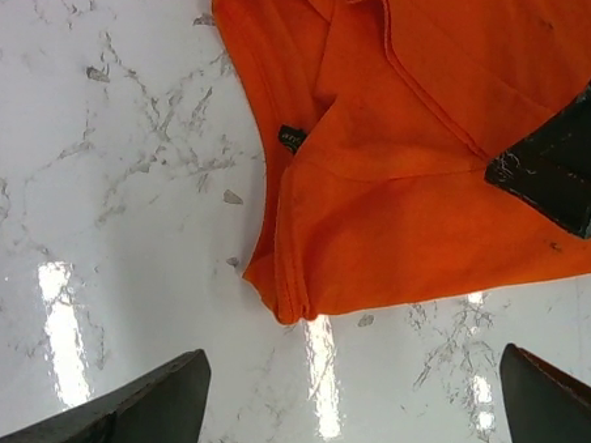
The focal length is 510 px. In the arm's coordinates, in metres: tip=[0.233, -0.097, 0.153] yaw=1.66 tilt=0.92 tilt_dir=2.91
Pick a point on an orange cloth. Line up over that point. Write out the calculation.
Orange cloth: at (412, 79)
Going straight down, the gripper lands at: (257, 325)
Gap right in the picture ~ 0.090 m
Gap up in the picture ~ 0.144 m
Picture right, in the arm's axes = (cos(yaw), sin(yaw)) = (cos(1.66), sin(1.66)) = (-0.089, 0.996)
Picture up, in the arm's axes = (-sin(yaw), cos(yaw)) = (-0.996, -0.089)
Move = gap right * picture right + gap up * picture up = 0.090 * (-0.089, 0.996) + 0.144 * (-0.996, -0.089) = (-0.151, 0.077) m
New position = tip + move = (0.233, -0.097) + (-0.151, 0.077) = (0.082, -0.020) m
Length of the move = sqrt((-0.151)**2 + 0.077**2) = 0.169 m
Already lined up (within 0.02 m)? 0.169 >= 0.02, so no
